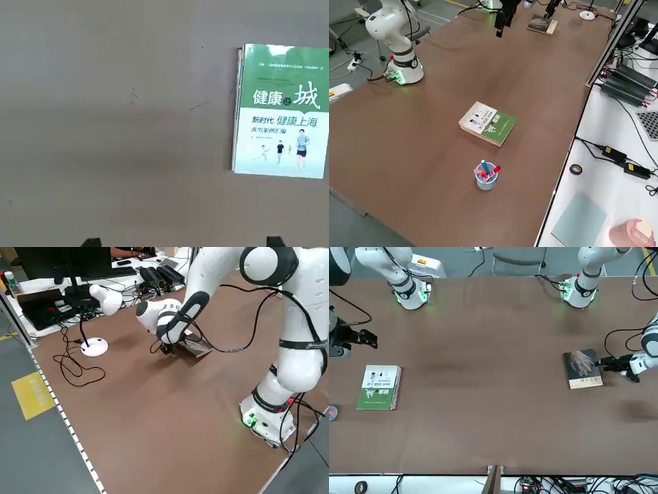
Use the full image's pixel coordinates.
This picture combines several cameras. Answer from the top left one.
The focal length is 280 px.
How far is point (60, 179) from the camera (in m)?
0.581
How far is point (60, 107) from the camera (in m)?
0.552
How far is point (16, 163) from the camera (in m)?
0.574
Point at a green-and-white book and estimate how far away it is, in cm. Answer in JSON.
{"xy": [286, 111], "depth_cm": 51.5}
